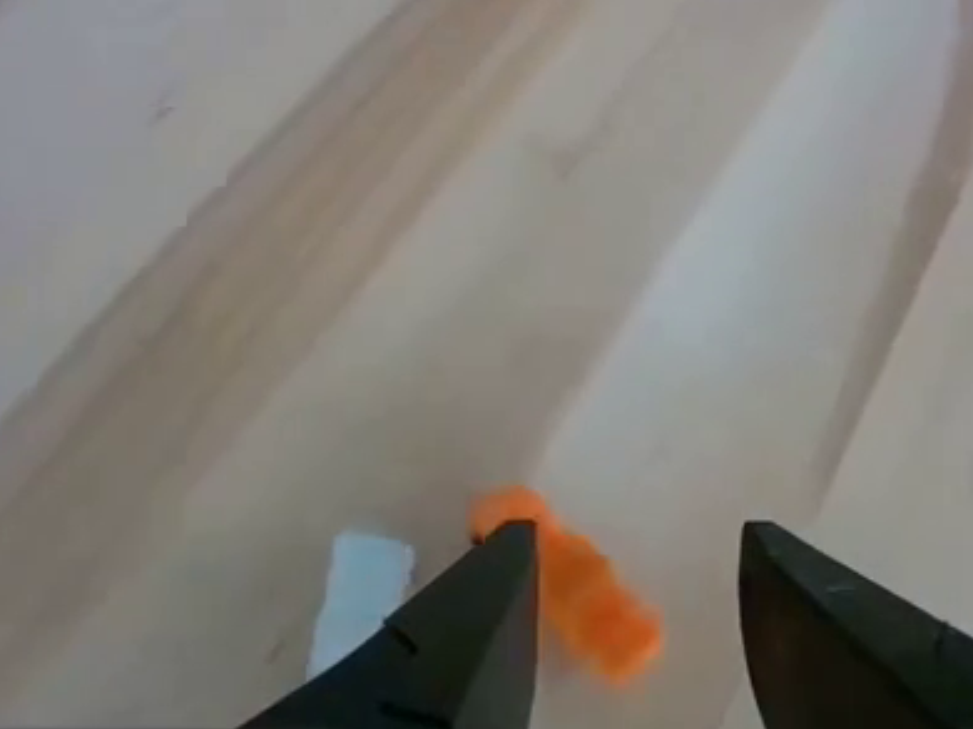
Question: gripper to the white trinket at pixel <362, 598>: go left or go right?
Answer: left

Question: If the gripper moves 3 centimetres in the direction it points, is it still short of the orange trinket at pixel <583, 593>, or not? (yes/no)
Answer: no

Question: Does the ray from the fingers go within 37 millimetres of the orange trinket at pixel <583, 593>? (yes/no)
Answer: yes

